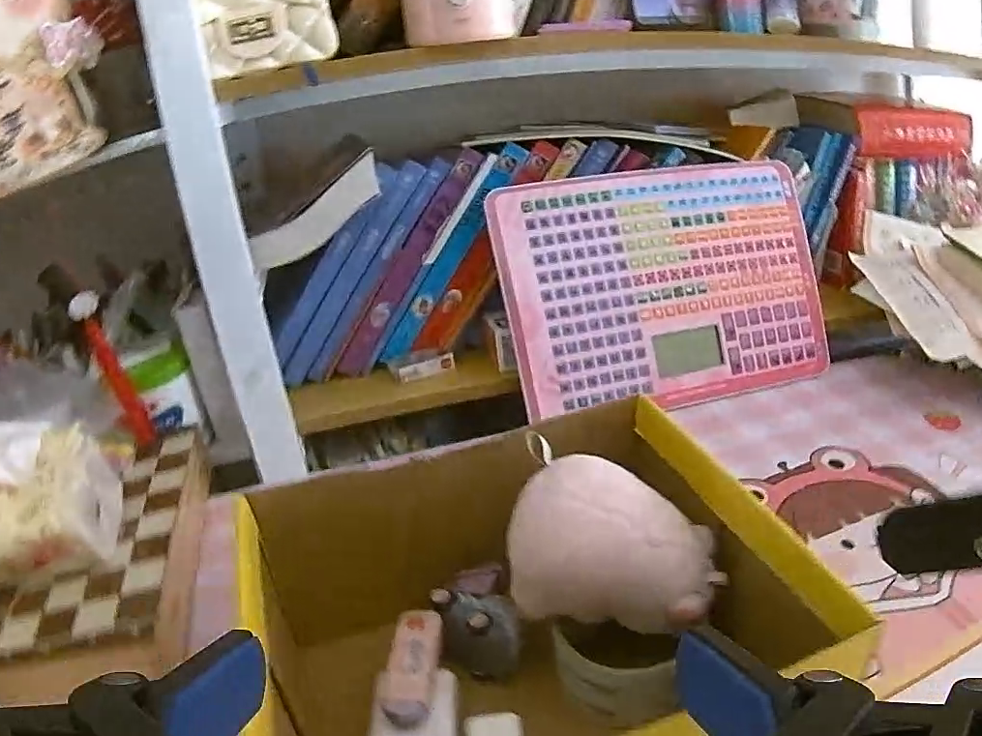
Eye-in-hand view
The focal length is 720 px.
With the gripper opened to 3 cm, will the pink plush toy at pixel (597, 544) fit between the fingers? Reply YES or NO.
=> NO
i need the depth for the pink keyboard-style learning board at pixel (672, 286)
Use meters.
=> about 0.623 m
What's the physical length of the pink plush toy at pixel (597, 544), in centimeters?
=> about 10.2 cm
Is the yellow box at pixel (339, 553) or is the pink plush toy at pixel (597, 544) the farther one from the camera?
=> the yellow box
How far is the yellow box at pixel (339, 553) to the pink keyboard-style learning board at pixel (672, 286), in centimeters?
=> about 39.7 cm
